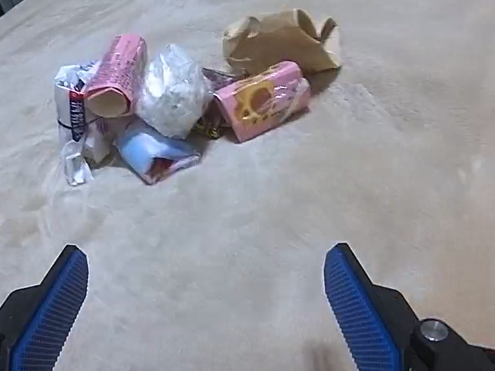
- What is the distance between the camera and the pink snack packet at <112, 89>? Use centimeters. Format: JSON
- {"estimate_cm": 25.2}
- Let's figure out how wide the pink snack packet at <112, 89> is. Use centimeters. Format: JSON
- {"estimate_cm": 3.1}
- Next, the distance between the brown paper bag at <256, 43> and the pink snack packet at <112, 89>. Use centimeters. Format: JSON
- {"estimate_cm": 12.4}
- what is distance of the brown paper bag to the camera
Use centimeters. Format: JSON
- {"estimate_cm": 30.6}
